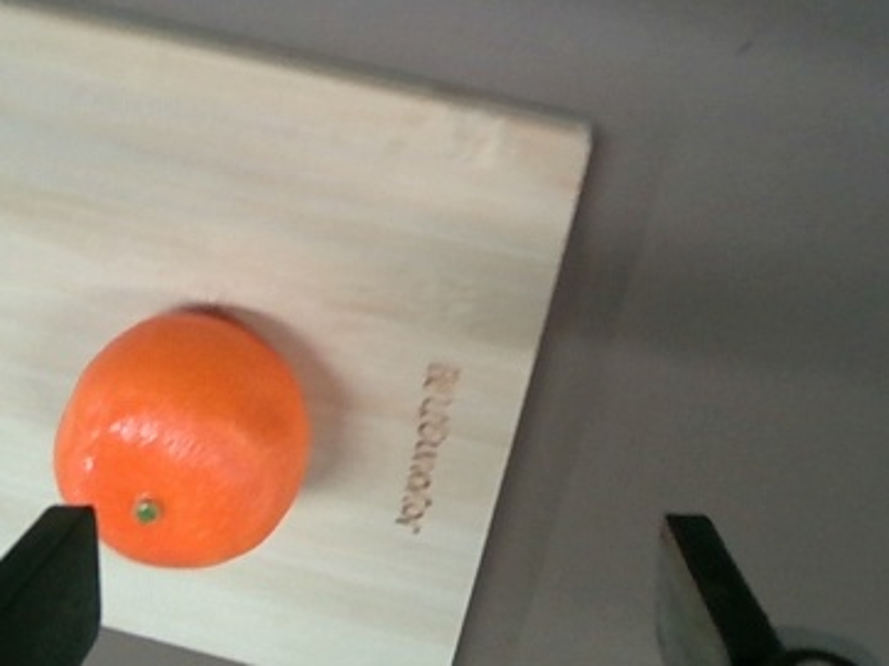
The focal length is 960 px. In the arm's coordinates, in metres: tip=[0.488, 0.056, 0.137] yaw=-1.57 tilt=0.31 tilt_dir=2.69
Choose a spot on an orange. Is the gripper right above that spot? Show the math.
Orange: at (182, 438)
Where the gripper would land: (465, 256)
Gap right in the picture ≈ -0.074 m
Gap up in the picture ≈ -0.038 m
Picture right, in the arm's axes = (cos(yaw), sin(yaw)) = (cos(-1.57), sin(-1.57)) = (0.001, -1.000)
Picture up, in the arm's axes = (-sin(yaw), cos(yaw)) = (1.000, 0.001)
Move = gap right × picture right + gap up × picture up = -0.074 × (0.001, -1.000) + (-0.038) × (1.000, 0.001) = (-0.038, 0.074) m
New position = tip + move = (0.488, 0.056) + (-0.038, 0.074) = (0.450, 0.130) m
Distance to move = √((-0.038)² + 0.074²) = 0.083 m
Lined up (within 0.02 m)? 0.083 ≥ 0.02, so no
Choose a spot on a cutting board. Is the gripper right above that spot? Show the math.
Cutting board: at (8, 180)
Where the gripper would land: (465, 256)
Gap right in the picture ≈ -0.143 m
Gap up in the picture ≈ 0.019 m
Picture right, in the arm's axes = (cos(yaw), sin(yaw)) = (cos(-1.57), sin(-1.57)) = (0.001, -1.000)
Picture up, in the arm's axes = (-sin(yaw), cos(yaw)) = (1.000, 0.001)
Move = gap right × picture right + gap up × picture up = -0.143 × (0.001, -1.000) + 0.019 × (1.000, 0.001) = (0.019, 0.143) m
New position = tip + move = (0.488, 0.056) + (0.019, 0.143) = (0.507, 0.199) m
Distance to move = √(0.019² + 0.143²) = 0.144 m
Lined up (within 0.02 m)? 0.144 ≥ 0.02, so no
